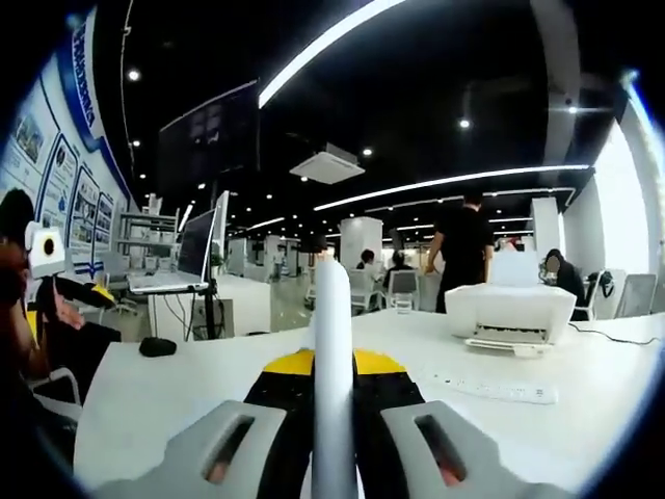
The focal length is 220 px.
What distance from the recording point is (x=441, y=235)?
1.718m

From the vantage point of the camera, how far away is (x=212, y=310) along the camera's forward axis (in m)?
0.740

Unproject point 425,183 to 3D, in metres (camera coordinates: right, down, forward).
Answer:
(1.818, -1.362, 3.885)

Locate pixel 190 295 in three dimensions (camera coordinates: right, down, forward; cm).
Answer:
(-117.7, 35.5, 151.5)

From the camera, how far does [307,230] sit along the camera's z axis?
540.2 centimetres

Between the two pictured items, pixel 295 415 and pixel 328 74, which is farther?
pixel 328 74

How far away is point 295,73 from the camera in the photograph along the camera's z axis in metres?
1.350

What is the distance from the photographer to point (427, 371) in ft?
1.221

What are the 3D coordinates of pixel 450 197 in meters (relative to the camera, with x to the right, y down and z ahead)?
(2.930, -1.393, 4.786)

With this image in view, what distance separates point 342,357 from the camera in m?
0.080

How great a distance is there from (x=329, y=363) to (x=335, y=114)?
2.957 metres

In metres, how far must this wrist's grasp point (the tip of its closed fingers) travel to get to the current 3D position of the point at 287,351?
0.424

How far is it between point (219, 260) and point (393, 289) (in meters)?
2.337

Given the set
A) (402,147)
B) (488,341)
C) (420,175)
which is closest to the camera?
(488,341)

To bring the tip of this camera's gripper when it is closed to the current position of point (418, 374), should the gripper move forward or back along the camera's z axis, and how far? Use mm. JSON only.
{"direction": "forward", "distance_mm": 239}

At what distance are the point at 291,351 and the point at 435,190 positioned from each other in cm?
516.6

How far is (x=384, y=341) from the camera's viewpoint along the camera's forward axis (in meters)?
0.582

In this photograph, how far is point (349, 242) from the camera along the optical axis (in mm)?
5602

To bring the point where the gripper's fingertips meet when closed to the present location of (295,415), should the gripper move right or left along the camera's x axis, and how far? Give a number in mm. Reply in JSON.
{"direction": "left", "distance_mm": 22}

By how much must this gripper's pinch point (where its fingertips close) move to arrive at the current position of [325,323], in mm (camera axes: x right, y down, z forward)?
(-15, -23, -32)

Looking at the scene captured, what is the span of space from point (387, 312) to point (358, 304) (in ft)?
6.569

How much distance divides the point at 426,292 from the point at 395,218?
12.199 feet

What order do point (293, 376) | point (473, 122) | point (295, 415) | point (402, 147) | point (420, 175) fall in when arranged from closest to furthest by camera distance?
point (295, 415), point (293, 376), point (473, 122), point (402, 147), point (420, 175)

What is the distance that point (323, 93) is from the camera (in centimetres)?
202.1

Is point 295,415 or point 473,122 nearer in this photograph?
point 295,415

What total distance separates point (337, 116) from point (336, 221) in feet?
11.044

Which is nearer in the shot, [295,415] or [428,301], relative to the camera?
[295,415]
